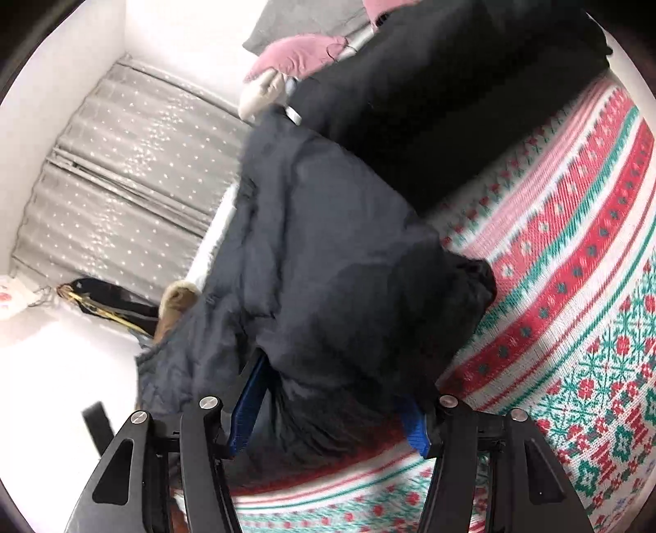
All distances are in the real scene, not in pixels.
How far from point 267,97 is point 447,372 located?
160.8 centimetres

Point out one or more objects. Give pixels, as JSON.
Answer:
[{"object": "patterned blanket", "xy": [574, 295]}]

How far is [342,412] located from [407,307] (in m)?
0.052

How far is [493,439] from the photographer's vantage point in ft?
0.192

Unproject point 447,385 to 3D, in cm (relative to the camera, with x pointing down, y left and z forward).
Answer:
(4.4, -5.3, 9.8)

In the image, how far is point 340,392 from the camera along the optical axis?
88mm

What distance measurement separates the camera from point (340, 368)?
0.084 meters

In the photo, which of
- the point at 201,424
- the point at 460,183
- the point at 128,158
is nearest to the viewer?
the point at 201,424

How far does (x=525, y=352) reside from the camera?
78 mm

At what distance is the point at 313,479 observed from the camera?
0.443ft

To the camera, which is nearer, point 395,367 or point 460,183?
point 395,367

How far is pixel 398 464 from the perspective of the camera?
0.104m

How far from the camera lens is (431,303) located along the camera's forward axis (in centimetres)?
7.3

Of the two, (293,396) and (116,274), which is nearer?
(293,396)

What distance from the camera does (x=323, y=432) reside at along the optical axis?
10.1cm

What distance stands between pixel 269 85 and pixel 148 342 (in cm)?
229.0

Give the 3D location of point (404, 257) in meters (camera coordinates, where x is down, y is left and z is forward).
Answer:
(-0.008, -0.021, 0.068)
